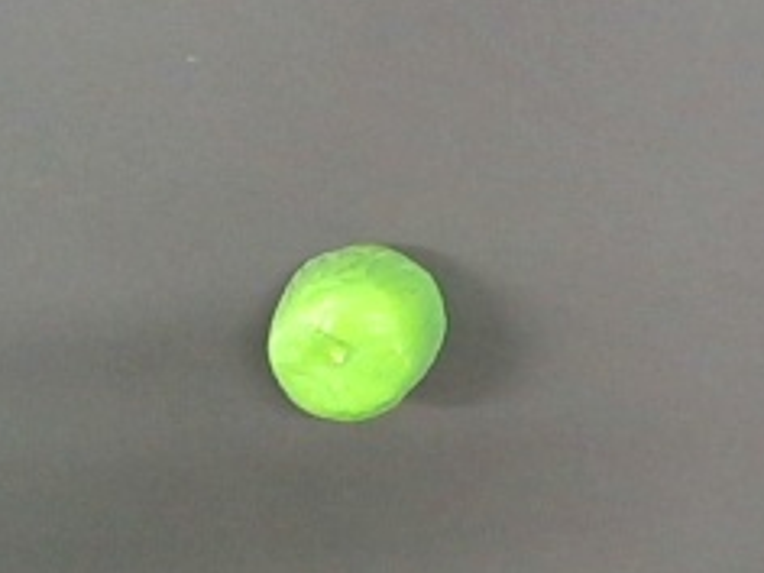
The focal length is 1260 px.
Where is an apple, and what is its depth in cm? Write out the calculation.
Position in the image: (357, 335)
Edges: (302, 412), (406, 256)
Span in pixels = sqrt((406 - 302)**2 + (412 - 256)**2) = 187 px
Physical span ~ 8.3 cm
Depth = focal length * physical span / span in pixels = 1260 * 8.3 / 187 = 55.9 cm
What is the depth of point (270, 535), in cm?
61.8
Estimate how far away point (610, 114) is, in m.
0.566
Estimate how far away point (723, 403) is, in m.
0.598
